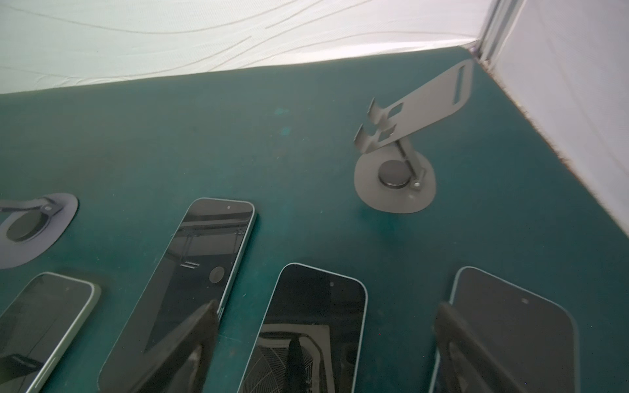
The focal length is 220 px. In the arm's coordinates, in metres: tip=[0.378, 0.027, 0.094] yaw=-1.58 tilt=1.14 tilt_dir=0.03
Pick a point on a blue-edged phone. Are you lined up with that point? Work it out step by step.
Blue-edged phone: at (313, 326)
Spot straight below the gripper: (332, 341)
Offset right in the picture ≈ -0.013 m
Offset up in the picture ≈ 0.009 m
Picture right, in the arm's axes = (cos(yaw), sin(yaw)) = (cos(-1.58), sin(-1.58)) = (-0.009, -1.000)
Picture up, in the arm's axes = (-sin(yaw), cos(yaw)) = (1.000, -0.009)
Move = offset right × picture right + offset up × picture up = -0.013 × (-0.009, -1.000) + 0.009 × (1.000, -0.009) = (0.009, 0.013) m
Goal = tip + move = (0.378, 0.027) + (0.009, 0.013) = (0.387, 0.040) m
Distance to move = √(0.009² + 0.013²) = 0.016 m
Lined up (within 0.02 m)? 0.016 < 0.02, so yes
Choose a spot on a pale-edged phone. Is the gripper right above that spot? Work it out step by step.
Pale-edged phone: at (201, 259)
Spot straight below the gripper: (332, 341)
Offset right in the picture ≈ -0.119 m
Offset up in the picture ≈ 0.059 m
Picture right, in the arm's axes = (cos(yaw), sin(yaw)) = (cos(-1.58), sin(-1.58)) = (-0.009, -1.000)
Picture up, in the arm's axes = (-sin(yaw), cos(yaw)) = (1.000, -0.009)
Move = offset right × picture right + offset up × picture up = -0.119 × (-0.009, -1.000) + 0.059 × (1.000, -0.009) = (0.060, 0.118) m
Goal = tip + move = (0.378, 0.027) + (0.060, 0.118) = (0.438, 0.145) m
Distance to move = √(0.060² + 0.118²) = 0.132 m
Lined up (within 0.02 m)? 0.132 ≥ 0.02, so no
